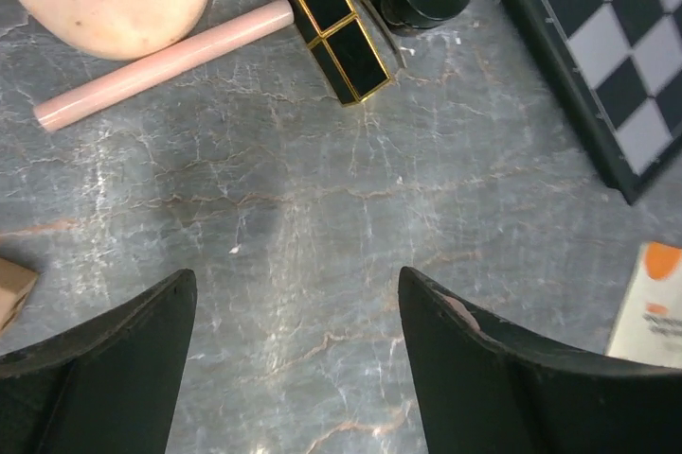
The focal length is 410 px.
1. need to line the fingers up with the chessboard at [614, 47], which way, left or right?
Right
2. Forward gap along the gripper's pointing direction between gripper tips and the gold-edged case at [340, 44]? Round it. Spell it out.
Twelve centimetres
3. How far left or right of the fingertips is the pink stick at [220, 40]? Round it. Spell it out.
Four centimetres left
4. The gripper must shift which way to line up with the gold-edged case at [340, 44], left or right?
Right
